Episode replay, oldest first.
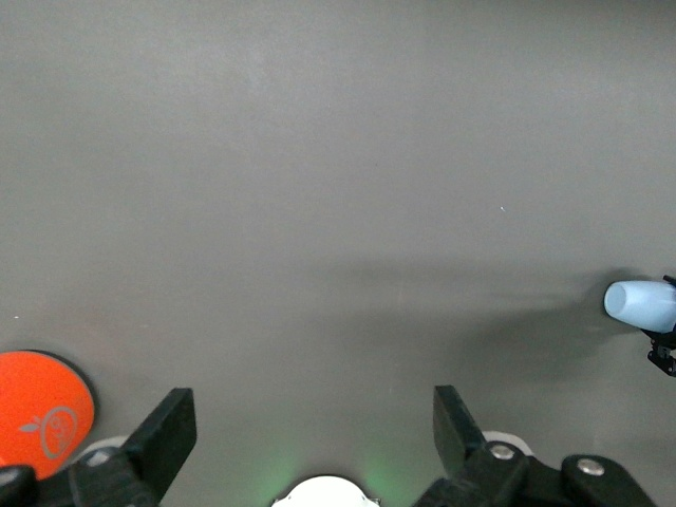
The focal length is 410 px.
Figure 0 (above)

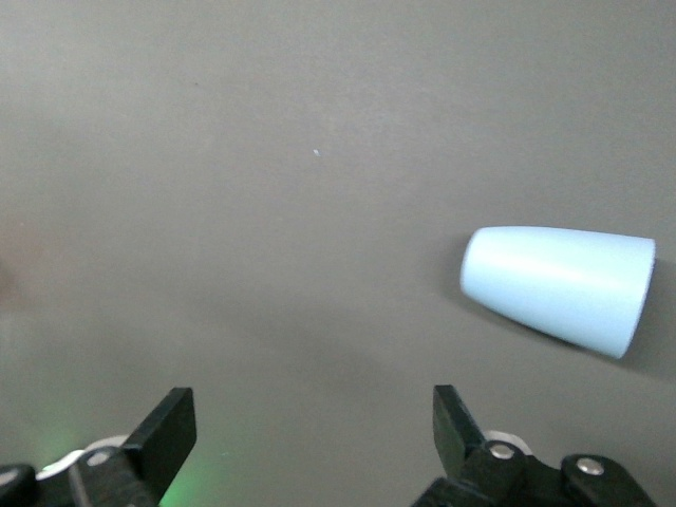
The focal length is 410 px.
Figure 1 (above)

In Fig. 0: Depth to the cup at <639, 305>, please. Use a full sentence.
The estimated depth of the cup at <639, 305> from the camera is 0.556 meters.
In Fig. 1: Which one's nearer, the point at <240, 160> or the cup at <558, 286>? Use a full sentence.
Of the point at <240, 160> and the cup at <558, 286>, nearest the camera position is the cup at <558, 286>.
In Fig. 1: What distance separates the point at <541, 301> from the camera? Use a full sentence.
Seen from the camera, the point at <541, 301> lies at a depth of 0.259 meters.
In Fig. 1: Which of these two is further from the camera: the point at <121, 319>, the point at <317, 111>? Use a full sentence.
Comparing the point at <121, 319> with the point at <317, 111>, the object at greater depth is the point at <121, 319>.
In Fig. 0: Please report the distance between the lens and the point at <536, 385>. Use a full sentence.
From the lens, the point at <536, 385> is about 0.654 meters away.
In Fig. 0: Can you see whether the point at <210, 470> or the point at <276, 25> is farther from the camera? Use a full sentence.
Comparing the point at <276, 25> and the point at <210, 470>, the more distant object is the point at <210, 470>.
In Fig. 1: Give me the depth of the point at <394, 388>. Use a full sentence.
From the lens, the point at <394, 388> is about 0.368 meters away.
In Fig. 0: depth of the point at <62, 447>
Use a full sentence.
From where the picture was taken, the point at <62, 447> is about 0.557 meters away.
